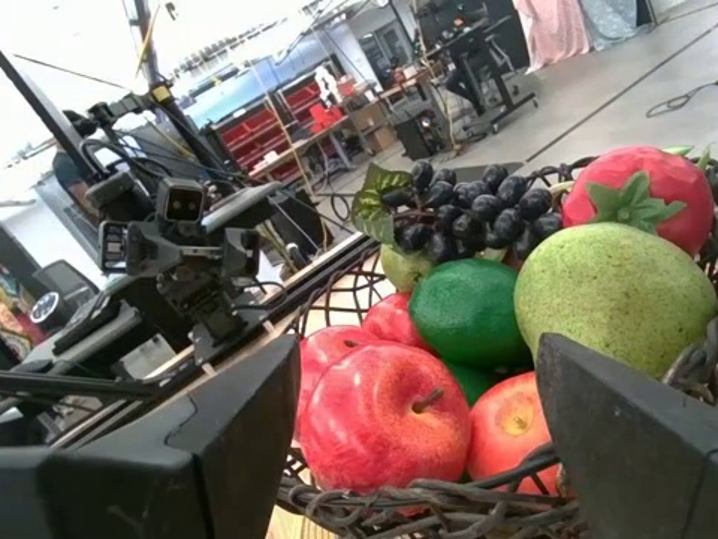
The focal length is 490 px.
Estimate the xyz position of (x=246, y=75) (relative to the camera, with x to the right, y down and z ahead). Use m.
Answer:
(-1.207, -2.074, 5.229)

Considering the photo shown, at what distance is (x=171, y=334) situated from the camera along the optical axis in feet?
3.805

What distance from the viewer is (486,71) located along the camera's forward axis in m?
5.266

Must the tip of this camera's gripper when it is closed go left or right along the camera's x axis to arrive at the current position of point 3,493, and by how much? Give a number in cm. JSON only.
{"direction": "left", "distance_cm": 4.0}

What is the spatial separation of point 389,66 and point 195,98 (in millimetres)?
2162

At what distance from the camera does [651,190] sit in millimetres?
226

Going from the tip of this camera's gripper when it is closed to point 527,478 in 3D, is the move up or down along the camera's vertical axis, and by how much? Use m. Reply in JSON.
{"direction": "down", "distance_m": 0.060}

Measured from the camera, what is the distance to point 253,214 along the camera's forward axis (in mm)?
1257

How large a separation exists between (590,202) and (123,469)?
0.243 meters

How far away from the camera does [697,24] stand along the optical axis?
15.746 feet

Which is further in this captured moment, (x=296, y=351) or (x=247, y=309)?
(x=247, y=309)

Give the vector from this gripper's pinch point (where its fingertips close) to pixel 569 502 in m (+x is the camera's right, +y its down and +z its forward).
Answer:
(0.063, 0.065, 0.064)

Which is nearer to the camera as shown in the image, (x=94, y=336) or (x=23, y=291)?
(x=94, y=336)

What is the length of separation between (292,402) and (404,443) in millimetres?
122

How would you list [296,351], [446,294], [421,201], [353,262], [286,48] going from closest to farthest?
[296,351] < [446,294] < [421,201] < [353,262] < [286,48]

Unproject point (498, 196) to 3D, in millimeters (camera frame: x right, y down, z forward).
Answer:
(92, -48, 317)

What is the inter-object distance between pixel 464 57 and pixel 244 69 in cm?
234.9

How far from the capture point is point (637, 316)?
0.593 ft

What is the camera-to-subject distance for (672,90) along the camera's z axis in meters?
3.785

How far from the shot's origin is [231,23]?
5038mm

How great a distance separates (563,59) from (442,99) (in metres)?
1.604

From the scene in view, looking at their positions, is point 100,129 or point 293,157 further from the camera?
point 293,157

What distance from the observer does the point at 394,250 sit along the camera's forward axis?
1.183 ft

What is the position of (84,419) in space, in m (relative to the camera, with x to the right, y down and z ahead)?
(-0.445, 0.244, 0.793)

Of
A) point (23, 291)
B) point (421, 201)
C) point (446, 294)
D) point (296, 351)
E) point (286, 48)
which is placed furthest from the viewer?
point (286, 48)

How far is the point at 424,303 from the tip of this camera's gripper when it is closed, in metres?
0.193

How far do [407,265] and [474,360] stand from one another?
0.098 meters
